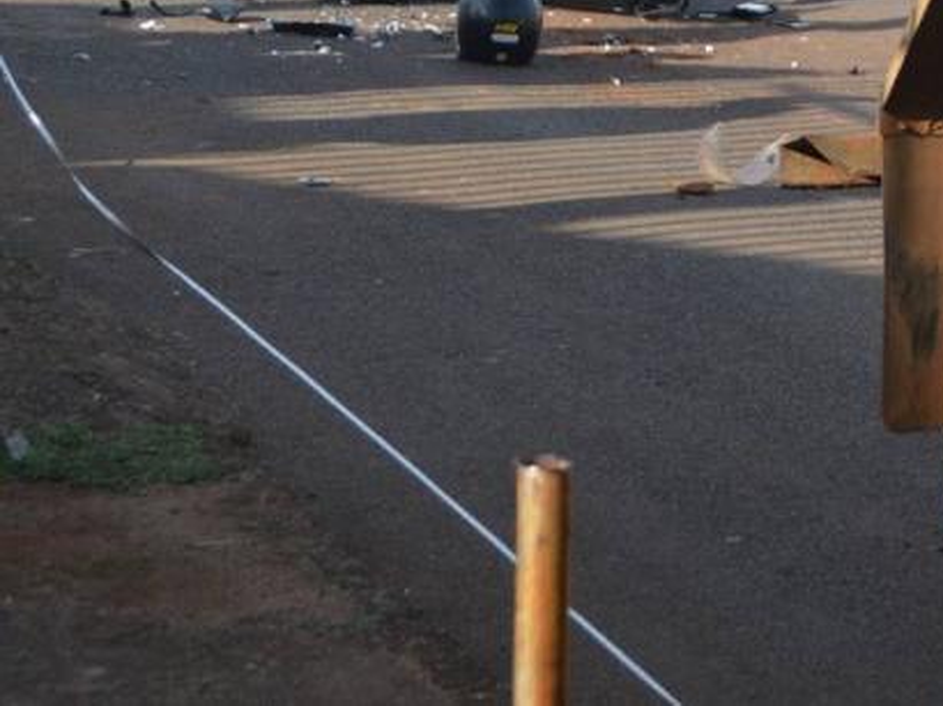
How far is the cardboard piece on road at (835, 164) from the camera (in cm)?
1286.1
